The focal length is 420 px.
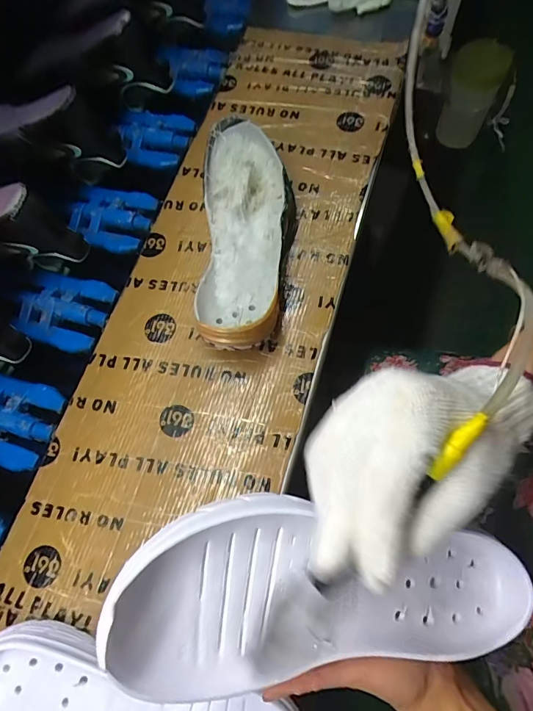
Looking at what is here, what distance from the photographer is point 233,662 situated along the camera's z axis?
8.96 inches

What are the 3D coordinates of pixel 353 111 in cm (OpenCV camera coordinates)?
(11.0, -30.8, 52.9)

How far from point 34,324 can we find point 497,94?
706 mm

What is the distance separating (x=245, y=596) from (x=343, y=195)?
416 millimetres

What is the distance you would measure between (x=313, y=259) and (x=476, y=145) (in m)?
0.455

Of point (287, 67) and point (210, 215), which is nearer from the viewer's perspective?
point (210, 215)

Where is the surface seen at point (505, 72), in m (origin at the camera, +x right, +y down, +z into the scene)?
(0.333, -0.394, 0.585)

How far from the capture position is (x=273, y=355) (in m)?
0.426

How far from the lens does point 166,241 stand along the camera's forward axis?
0.487m

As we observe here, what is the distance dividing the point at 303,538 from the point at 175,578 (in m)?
0.079

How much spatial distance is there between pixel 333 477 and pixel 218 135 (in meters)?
0.396

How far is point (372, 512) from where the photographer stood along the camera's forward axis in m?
0.193

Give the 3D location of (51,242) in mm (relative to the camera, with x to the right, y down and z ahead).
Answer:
(-244, -128, 475)

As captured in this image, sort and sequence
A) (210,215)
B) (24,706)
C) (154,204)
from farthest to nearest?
1. (154,204)
2. (210,215)
3. (24,706)

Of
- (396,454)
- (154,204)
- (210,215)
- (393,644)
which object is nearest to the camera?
(396,454)

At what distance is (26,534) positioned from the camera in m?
0.383

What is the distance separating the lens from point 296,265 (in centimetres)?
46.0

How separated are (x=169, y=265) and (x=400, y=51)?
0.415 metres

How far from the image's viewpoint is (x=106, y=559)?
1.221 feet

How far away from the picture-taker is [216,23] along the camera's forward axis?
2.150ft

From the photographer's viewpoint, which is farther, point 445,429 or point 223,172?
point 223,172

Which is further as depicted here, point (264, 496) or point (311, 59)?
point (311, 59)

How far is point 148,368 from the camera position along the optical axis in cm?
43.1
